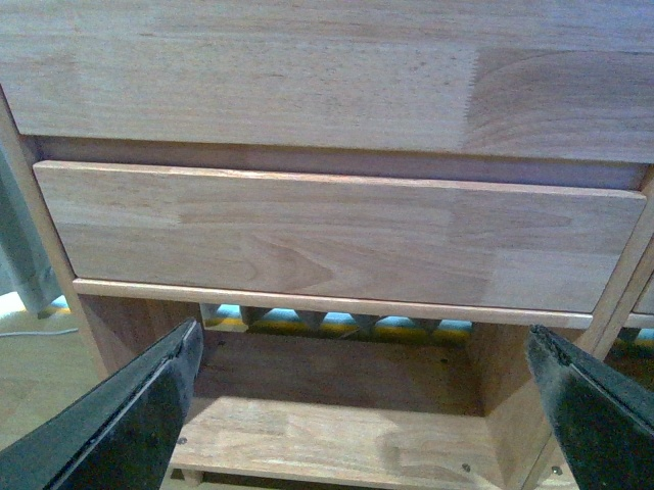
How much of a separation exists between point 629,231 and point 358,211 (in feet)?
0.769

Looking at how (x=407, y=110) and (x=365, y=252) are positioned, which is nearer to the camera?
(x=407, y=110)

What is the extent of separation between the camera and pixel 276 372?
0.768 meters

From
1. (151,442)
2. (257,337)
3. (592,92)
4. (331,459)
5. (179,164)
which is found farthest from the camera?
(257,337)

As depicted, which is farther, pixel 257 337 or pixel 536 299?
pixel 257 337

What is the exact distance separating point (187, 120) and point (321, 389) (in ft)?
1.807

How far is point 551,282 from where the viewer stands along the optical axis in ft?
1.257

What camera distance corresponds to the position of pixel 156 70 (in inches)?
12.01

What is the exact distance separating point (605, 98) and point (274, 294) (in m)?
0.323

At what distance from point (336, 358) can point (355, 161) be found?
1.790 ft

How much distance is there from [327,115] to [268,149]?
5.9cm

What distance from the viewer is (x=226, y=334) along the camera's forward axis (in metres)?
0.861

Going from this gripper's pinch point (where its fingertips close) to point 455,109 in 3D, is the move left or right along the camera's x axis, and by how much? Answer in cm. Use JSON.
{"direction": "right", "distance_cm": 8.7}

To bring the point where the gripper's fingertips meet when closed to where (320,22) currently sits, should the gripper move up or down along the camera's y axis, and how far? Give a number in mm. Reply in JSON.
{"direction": "up", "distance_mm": 178}

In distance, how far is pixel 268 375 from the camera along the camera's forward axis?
760 millimetres

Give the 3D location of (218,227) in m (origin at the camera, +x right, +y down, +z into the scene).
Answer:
(-0.100, -0.022, 0.377)

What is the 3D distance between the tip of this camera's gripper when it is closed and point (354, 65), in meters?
0.246

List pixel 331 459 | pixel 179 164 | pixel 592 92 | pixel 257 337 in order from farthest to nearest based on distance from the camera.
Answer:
pixel 257 337
pixel 331 459
pixel 179 164
pixel 592 92

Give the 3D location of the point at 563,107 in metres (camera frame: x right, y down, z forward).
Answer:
(0.174, -0.105, 0.297)

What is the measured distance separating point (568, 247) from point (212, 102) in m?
0.328

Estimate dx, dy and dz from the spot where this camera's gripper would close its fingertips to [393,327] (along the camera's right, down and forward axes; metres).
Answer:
(0.139, 0.146, 0.793)

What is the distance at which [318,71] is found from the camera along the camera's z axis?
0.296 m

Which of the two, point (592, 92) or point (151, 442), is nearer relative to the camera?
point (151, 442)

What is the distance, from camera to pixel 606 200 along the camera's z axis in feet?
1.093

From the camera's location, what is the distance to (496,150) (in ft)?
1.048

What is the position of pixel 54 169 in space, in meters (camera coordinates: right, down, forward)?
(-0.241, -0.072, 0.358)

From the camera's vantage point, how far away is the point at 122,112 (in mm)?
326
